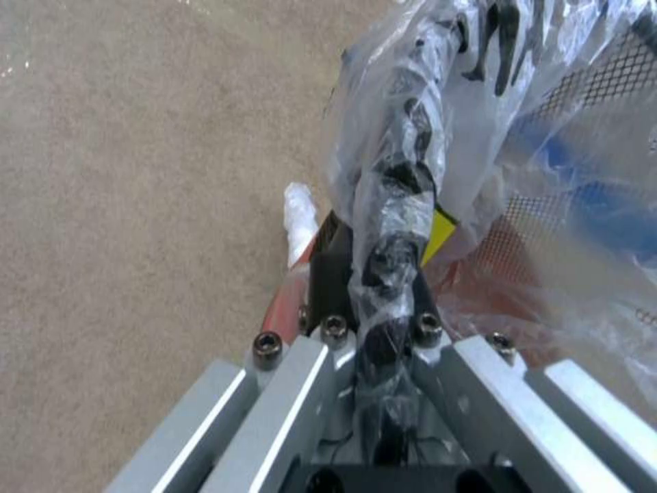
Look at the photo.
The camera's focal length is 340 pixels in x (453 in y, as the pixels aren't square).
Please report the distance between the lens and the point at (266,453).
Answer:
That's 64 millimeters.
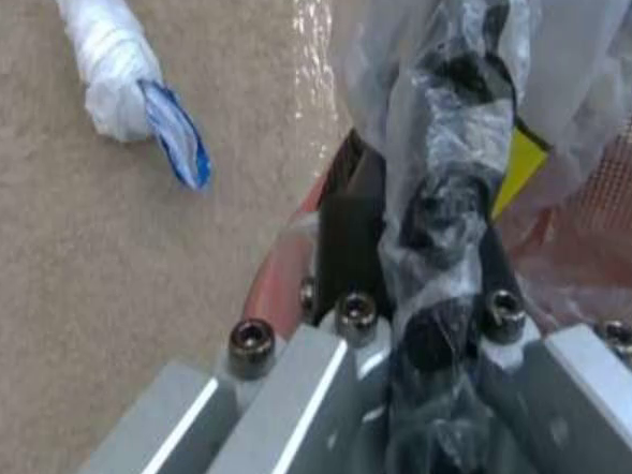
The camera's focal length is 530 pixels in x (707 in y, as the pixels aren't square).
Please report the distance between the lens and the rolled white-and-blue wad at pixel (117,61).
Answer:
That's 411 millimeters.
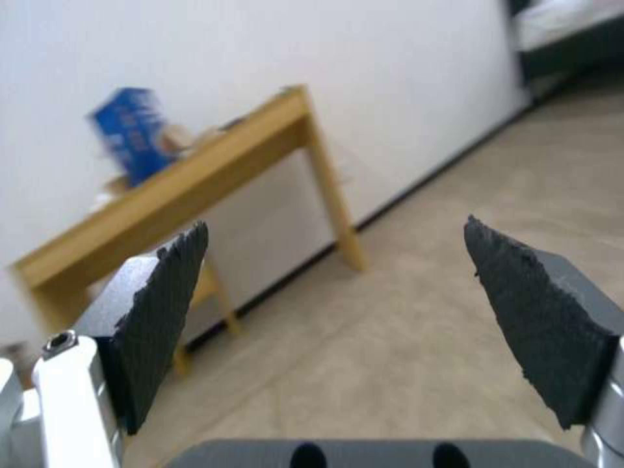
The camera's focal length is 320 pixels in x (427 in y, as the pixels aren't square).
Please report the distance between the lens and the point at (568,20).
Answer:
That's 1861 millimeters.
